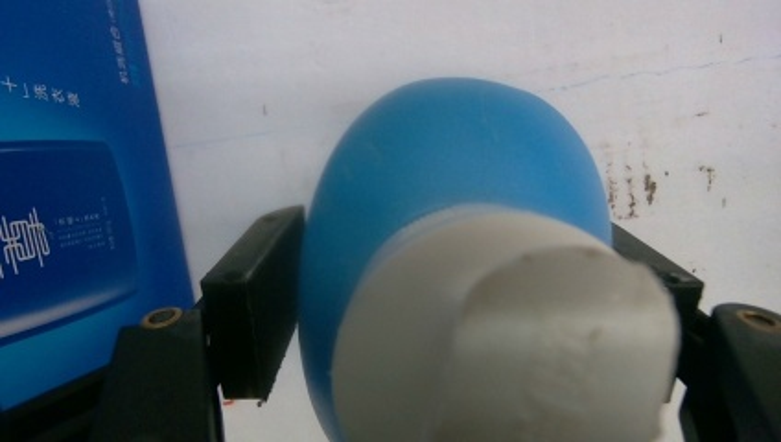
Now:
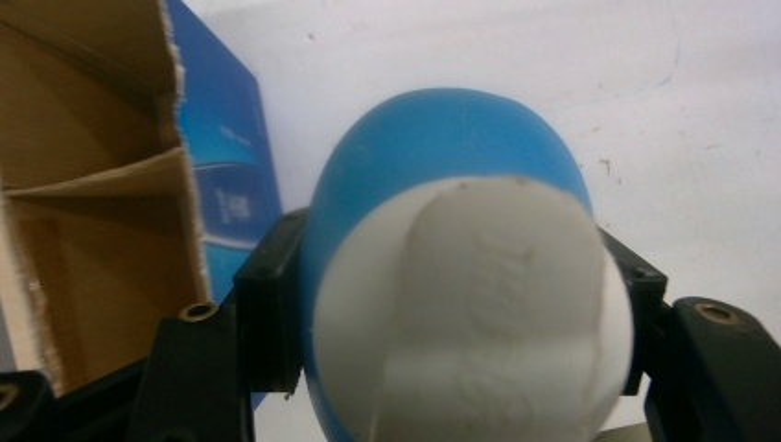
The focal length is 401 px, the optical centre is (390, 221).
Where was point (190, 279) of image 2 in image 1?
hidden
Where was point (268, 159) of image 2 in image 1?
[146, 126]
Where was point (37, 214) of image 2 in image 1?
out of view
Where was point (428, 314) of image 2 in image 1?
moved
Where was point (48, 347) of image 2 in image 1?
out of view
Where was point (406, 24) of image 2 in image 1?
out of view
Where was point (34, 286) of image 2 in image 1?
out of view
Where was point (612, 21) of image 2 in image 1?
out of view
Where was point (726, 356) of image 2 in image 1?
on the gripper
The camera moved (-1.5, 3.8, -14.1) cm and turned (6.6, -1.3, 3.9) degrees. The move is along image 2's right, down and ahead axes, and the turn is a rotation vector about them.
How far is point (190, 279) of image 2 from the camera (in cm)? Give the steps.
Match in image 1: hidden, so can't triangulate
Depth by eye ≈ 35.6 cm
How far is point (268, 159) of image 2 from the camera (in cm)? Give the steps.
Match in image 1: (146, 126)
Lens distortion: small
Corrected for the turn = (146, 126) rotated by (-6.6, 1.3, -3.9) degrees = (158, 190)
Shift in x = 158 - 268 = -110 px
Pixels from centre = 158 - 390 = -232 px
Depth = (focal length × move right - pixels from centre × move ahead) / shift = (401 × (-1.5) - (-232) × (-14.1)) / (-110) = (-601.5 - 3271.2) / (-110) = -3872.7 / (-110) = 35.2 cm
